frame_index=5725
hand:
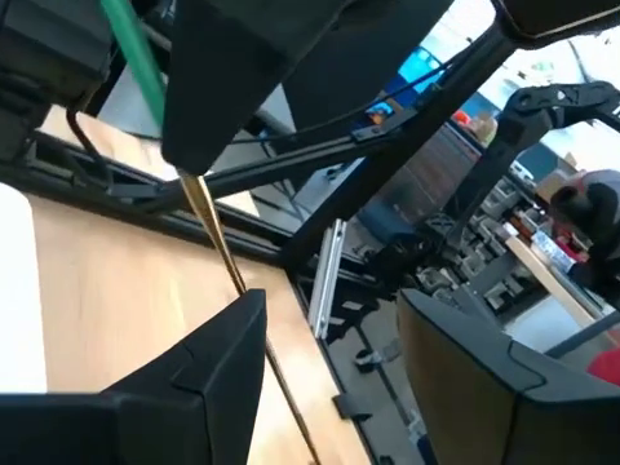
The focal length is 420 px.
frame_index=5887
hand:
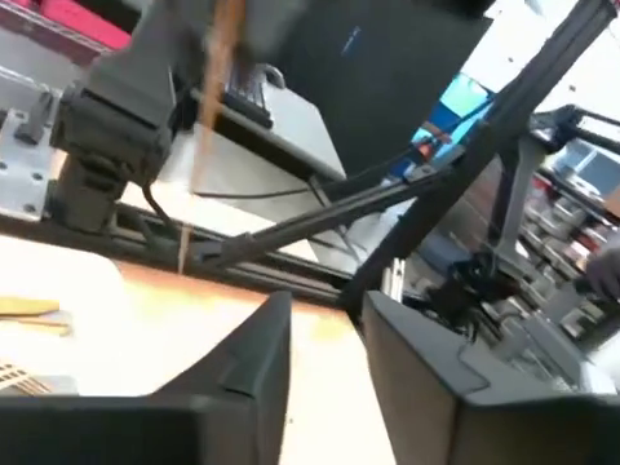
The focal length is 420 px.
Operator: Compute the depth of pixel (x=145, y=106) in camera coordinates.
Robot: Roughly 34 cm.
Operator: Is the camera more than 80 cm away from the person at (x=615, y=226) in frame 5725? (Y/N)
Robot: N.
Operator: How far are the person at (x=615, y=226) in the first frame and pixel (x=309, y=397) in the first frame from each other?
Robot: Roughly 39 cm.
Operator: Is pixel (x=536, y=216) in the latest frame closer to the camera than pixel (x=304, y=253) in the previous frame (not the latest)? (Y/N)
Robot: N.
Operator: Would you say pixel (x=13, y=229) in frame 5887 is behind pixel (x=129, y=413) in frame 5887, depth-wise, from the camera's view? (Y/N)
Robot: Y.
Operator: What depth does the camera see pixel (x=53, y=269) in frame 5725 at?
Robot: Roughly 32 cm.
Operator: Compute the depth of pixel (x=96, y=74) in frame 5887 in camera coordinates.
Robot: Roughly 32 cm.
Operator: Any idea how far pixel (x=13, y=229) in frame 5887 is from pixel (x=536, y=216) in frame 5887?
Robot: Roughly 344 cm.
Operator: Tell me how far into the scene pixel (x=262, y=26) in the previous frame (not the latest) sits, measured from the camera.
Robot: Roughly 9 cm.
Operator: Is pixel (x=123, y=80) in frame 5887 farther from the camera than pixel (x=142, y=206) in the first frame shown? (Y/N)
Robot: N.
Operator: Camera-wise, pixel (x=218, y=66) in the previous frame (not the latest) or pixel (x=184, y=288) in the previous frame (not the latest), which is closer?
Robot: Pixel (x=218, y=66) in the previous frame (not the latest).
